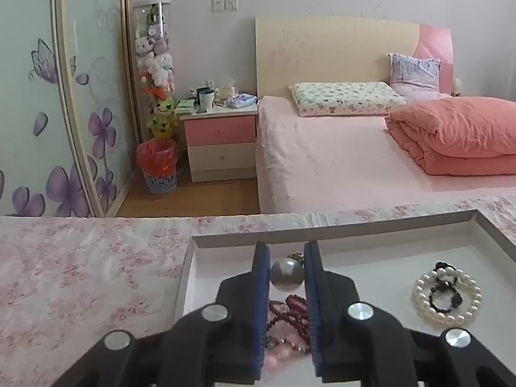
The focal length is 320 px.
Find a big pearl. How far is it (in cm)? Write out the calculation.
Location: (286, 271)
Edge pixels: (286, 257), (286, 291)
Size in the image = 291 - 257 = 34 px
Physical size: about 1.4 cm
Depth = focal length * physical size / size in the image = 320 * 1.4 / 34 = 13.2 cm
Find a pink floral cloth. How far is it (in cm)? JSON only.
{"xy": [29, 307], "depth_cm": 22.5}
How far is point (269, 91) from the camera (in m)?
2.099
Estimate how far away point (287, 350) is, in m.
0.211
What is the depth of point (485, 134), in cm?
106.4
